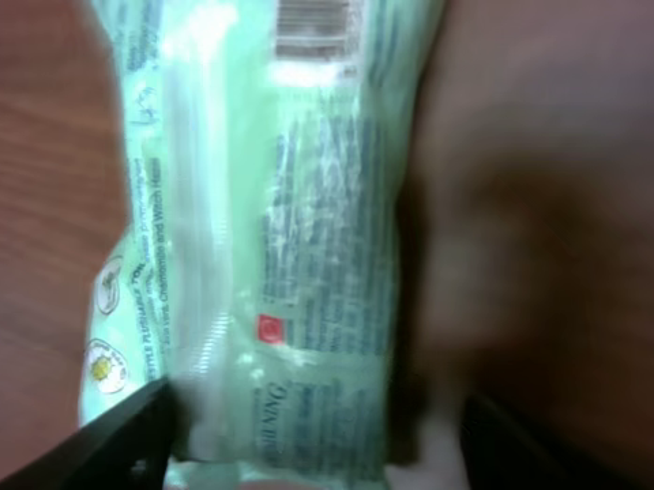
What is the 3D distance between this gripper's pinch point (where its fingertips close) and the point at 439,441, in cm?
3.1

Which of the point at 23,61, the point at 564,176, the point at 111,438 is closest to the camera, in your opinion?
the point at 111,438

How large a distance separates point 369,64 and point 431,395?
0.072 m

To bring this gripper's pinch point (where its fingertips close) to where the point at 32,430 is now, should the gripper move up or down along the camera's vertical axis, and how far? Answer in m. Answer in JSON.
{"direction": "down", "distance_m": 0.028}

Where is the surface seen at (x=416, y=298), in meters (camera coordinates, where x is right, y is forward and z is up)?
(0.020, 0.101, -0.012)

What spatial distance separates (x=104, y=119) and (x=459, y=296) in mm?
108

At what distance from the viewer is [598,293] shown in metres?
0.089

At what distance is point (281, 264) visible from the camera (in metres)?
0.080

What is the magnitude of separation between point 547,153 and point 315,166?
0.158ft

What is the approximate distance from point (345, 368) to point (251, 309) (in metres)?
0.020

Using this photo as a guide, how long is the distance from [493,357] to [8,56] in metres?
0.165

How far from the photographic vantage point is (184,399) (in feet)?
0.284

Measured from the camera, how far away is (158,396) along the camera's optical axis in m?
0.086

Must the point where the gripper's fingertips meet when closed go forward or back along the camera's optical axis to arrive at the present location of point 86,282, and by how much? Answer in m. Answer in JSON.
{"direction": "forward", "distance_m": 0.037}

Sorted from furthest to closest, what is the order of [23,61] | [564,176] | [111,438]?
[23,61] → [564,176] → [111,438]

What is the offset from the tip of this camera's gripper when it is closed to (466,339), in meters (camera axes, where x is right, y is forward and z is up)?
(0.033, 0.003, 0.014)

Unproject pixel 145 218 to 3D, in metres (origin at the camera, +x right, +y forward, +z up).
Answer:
(-0.037, 0.089, 0.005)

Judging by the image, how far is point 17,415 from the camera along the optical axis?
0.485 feet

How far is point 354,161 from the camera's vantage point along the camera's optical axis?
78mm

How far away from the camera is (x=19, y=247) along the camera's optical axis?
0.461 ft

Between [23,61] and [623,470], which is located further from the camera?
[23,61]

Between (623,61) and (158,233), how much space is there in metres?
0.096

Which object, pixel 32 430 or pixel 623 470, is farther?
pixel 32 430

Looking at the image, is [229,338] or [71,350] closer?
[229,338]

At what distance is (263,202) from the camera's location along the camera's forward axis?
80 millimetres

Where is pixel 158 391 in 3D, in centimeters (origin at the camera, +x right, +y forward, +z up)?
(-3.3, 8.7, -2.9)

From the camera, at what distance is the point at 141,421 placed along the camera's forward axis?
0.078 meters
